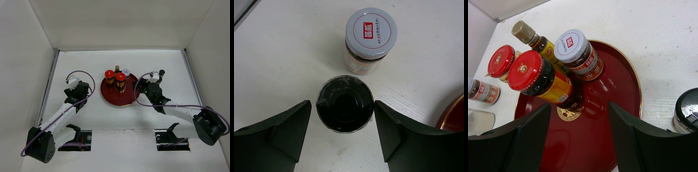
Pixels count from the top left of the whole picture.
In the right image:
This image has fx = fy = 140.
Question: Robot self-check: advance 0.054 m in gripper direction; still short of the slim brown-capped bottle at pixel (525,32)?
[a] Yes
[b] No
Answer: a

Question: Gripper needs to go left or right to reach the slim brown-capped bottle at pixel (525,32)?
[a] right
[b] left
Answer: b

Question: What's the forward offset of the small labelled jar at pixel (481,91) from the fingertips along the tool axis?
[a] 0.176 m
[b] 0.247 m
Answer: a

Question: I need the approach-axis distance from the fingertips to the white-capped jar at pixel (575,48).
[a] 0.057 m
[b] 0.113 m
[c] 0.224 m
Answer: b

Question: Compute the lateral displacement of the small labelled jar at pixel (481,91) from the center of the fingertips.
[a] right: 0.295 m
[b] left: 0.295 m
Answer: b

